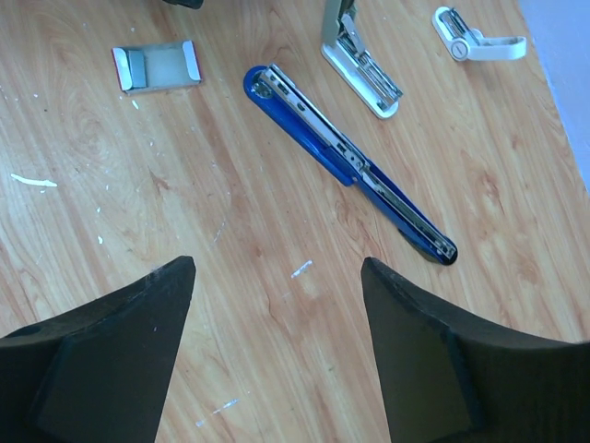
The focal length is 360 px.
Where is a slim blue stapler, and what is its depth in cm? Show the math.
Location: (269, 88)
Opposite edges: (251, 69), (445, 264)
Apparent size = √((445 - 251)² + (264 - 69)²) = 275 px
Physical size ≈ 28.5 cm
Distance from the camera = focal length · physical size / apparent size = 360 · 28.5 / 275 = 37.3 cm
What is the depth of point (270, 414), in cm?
34.6
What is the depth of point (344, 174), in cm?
37.0
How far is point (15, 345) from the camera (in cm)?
5.9
